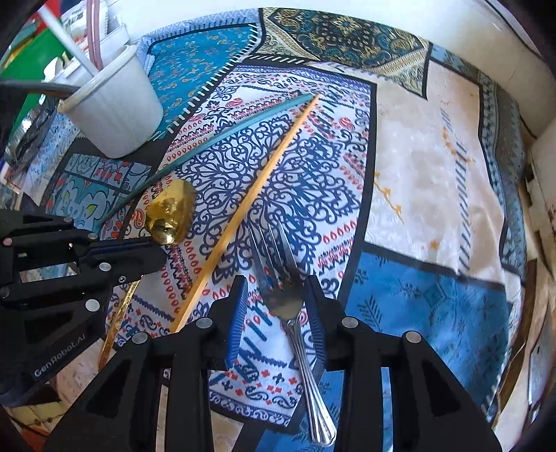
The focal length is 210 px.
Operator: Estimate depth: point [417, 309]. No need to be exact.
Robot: The camera is 11 centimetres from point [417, 309].
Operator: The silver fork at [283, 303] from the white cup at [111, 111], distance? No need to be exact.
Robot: About 20 centimetres, straight-line.
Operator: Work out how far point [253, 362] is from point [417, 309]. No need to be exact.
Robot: approx 11 centimetres
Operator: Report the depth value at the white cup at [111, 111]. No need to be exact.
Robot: I'd estimate 12 centimetres.
